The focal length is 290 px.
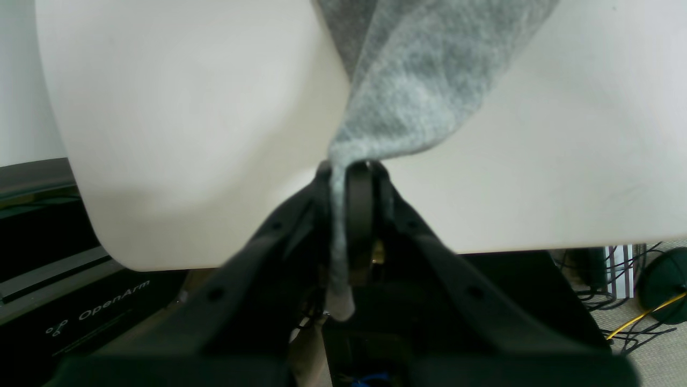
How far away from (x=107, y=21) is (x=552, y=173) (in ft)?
1.079

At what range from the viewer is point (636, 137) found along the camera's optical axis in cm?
12.8

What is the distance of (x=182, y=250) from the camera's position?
0.823ft

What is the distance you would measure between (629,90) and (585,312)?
52.6cm

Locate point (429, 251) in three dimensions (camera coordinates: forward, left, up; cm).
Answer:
(7.5, -2.0, -1.4)

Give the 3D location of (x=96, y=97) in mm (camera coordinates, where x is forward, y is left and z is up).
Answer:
(248, 218, 85)

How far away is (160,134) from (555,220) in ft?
0.901

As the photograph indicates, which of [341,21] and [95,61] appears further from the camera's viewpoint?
[95,61]

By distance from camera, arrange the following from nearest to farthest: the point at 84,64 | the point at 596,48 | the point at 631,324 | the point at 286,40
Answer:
the point at 596,48
the point at 286,40
the point at 84,64
the point at 631,324

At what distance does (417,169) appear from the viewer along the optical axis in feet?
0.546

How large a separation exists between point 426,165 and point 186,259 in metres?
0.216

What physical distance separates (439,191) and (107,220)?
30.5 cm

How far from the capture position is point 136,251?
27.2 centimetres

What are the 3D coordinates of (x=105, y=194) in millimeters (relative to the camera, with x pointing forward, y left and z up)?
(271, 229, 2)

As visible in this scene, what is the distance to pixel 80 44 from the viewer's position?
243 millimetres

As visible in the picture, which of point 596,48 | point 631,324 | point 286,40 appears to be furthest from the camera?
point 631,324

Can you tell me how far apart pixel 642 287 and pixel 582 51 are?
97.4 cm

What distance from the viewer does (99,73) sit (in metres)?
0.241

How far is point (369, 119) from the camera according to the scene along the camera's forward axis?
0.113 metres

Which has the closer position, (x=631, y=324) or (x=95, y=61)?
(x=95, y=61)

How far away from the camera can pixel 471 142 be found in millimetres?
153

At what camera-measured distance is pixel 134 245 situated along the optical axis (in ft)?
0.888

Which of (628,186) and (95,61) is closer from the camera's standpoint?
(628,186)
